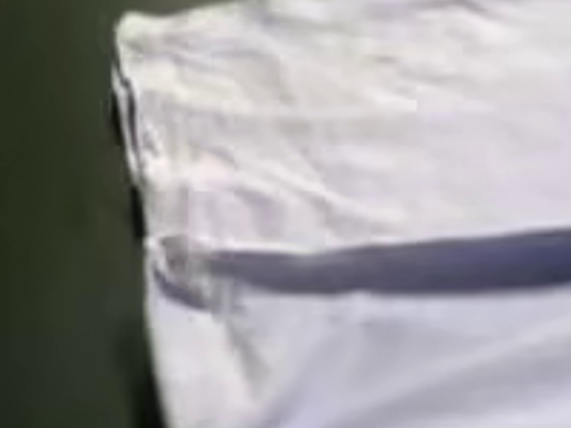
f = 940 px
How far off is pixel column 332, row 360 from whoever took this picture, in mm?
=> about 269 millimeters
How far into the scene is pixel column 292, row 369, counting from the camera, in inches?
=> about 10.6 inches
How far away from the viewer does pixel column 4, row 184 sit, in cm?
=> about 36.9 centimeters
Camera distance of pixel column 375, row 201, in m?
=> about 0.335 meters
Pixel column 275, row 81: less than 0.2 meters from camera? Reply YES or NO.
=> NO
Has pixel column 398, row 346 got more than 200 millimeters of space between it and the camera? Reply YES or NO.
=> YES
